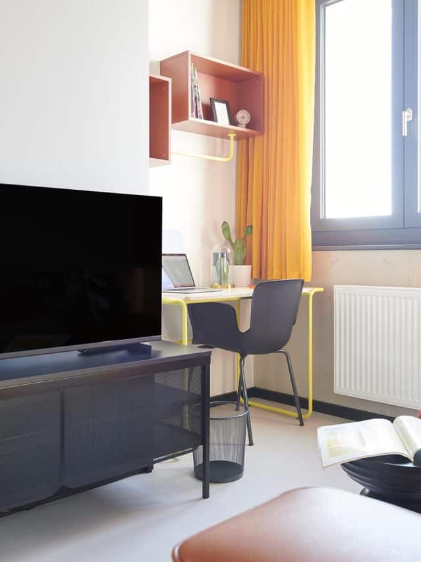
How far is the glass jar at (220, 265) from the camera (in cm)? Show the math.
Endpoints: (221, 242), (221, 288)
Actual size ≈ 26.3 cm
Size in pixels = 288 - 242 = 46 px
Focal length ≈ 580 px
Depth = focal length × actual size / size in pixels = 580 × 26.3 / 46 = 331.6 cm
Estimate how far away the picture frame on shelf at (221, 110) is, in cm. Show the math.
Endpoints: (211, 98), (231, 124)
Actual size ≈ 19.5 cm
Size in pixels = √((231 - 211)² + (124 - 98)²) = 33 px
Depth = focal length × actual size / size in pixels = 580 × 19.5 / 33 = 342.7 cm
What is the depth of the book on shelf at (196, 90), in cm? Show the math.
Endpoints: (191, 67), (198, 119)
Actual size ≈ 28.2 cm
Size in pixels = √((198 - 191)² + (119 - 67)²) = 52 px
Depth = focal length × actual size / size in pixels = 580 × 28.2 / 52 = 314.5 cm
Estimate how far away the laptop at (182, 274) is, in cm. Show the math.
Endpoints: (163, 286), (199, 286)
Actual size ≈ 19.6 cm
Size in pixels = 199 - 163 = 36 px
Depth = focal length × actual size / size in pixels = 580 × 19.6 / 36 = 315.8 cm
